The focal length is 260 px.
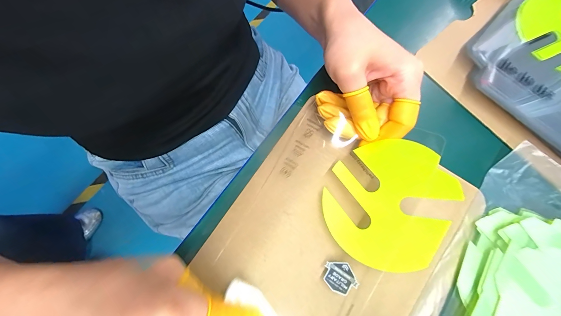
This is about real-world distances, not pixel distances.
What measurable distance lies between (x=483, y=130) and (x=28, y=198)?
3.690 ft

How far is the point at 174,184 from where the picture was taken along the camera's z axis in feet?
1.208

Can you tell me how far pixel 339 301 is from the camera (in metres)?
0.204

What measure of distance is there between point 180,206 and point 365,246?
0.271 meters

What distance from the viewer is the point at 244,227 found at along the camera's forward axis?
0.221m

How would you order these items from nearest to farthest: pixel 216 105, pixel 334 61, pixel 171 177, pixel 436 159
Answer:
pixel 436 159 < pixel 334 61 < pixel 216 105 < pixel 171 177

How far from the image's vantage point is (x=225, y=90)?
32.2cm

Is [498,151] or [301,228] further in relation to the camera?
[498,151]

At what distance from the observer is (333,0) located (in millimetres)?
230

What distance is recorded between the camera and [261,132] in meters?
0.406

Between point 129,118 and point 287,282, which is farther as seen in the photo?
point 129,118

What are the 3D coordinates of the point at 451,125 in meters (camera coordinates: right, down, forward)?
(0.182, -0.035, 0.274)

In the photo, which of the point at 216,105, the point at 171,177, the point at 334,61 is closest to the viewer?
the point at 334,61

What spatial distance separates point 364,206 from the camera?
20.4cm

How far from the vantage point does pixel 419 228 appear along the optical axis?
0.584ft

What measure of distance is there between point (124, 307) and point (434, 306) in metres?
0.223

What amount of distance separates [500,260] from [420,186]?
9.8cm

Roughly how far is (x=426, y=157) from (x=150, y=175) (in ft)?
1.096

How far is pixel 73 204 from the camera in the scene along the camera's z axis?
0.899 meters

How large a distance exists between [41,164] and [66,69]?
962 millimetres

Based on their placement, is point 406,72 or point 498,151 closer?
point 406,72

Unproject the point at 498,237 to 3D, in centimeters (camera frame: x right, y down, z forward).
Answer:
(18.1, 6.5, 21.3)

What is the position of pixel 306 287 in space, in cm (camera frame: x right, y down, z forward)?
(2.1, 10.4, 20.7)
